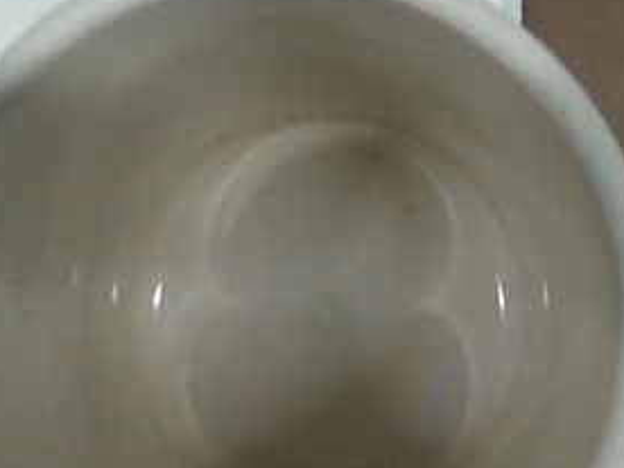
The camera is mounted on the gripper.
viewer distance to the spot at pixel (71, 331) (centimetres) = 16
closer to viewer the spot at pixel (227, 118) vs the spot at pixel (600, 378) = spot at pixel (600, 378)
camera-to-spot at pixel (37, 426) distance (centimetres) = 15
